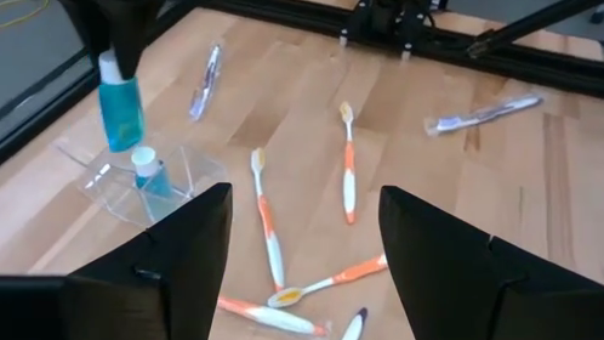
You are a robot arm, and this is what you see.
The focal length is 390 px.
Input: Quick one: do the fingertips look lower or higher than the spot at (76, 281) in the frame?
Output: Higher.
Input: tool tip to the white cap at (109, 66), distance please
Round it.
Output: Around 10 in.
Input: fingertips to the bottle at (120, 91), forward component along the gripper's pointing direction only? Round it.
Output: Around 8 in.
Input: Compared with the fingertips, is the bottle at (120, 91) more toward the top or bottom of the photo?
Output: Top.
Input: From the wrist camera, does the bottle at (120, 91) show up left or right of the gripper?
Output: Left.
